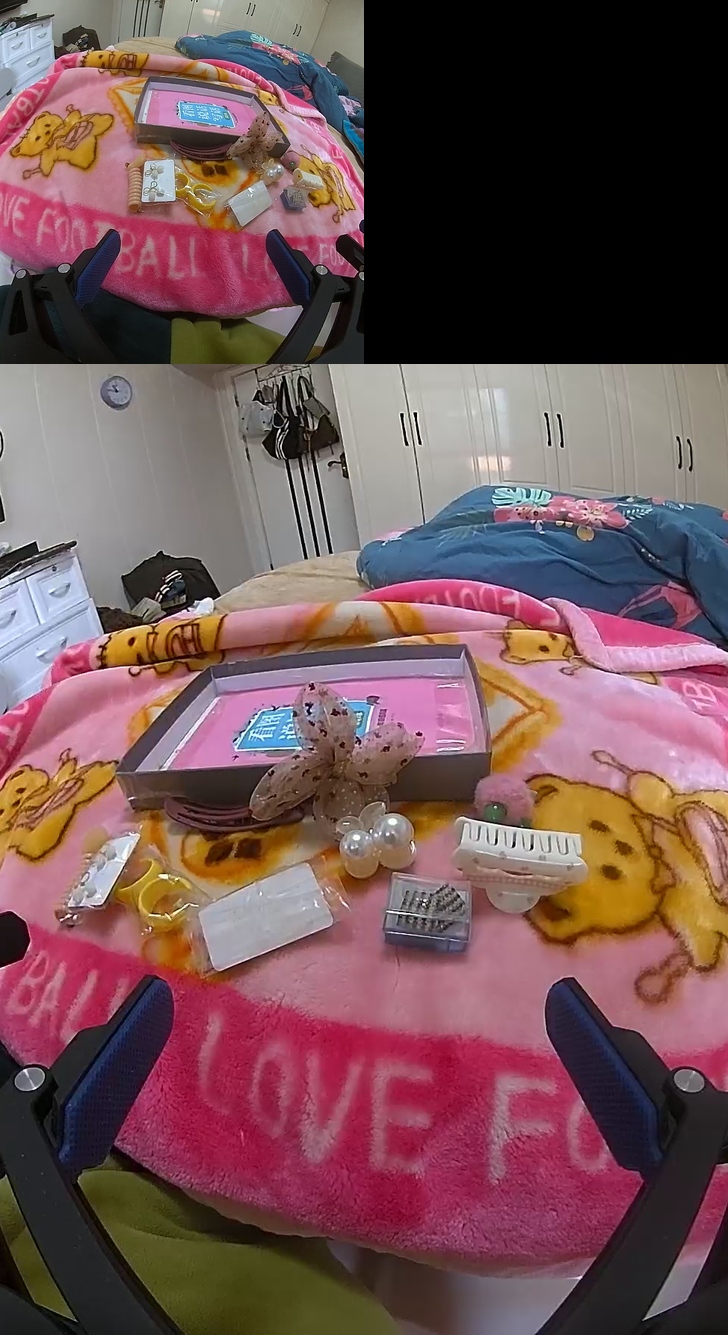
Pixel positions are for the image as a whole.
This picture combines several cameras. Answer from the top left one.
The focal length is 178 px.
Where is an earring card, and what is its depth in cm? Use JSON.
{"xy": [159, 184], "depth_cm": 21.3}
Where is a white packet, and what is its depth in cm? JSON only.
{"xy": [249, 204], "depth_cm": 23.1}
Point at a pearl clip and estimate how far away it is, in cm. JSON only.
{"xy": [274, 173], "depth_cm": 26.5}
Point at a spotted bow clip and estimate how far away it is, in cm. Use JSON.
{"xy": [255, 141], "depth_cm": 27.5}
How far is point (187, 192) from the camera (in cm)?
22.2
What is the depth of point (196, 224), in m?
0.213
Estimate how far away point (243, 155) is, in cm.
28.8
